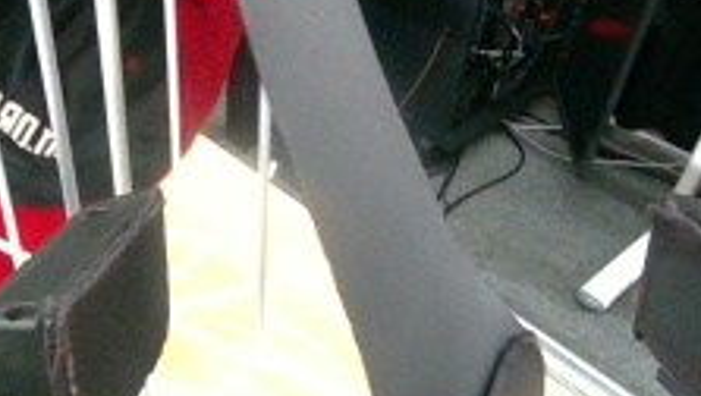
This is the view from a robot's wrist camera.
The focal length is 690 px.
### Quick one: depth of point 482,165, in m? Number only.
1.93

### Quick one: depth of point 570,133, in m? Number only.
1.86

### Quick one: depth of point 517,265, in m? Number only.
1.58

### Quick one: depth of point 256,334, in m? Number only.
0.53

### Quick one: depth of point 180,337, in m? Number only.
0.52

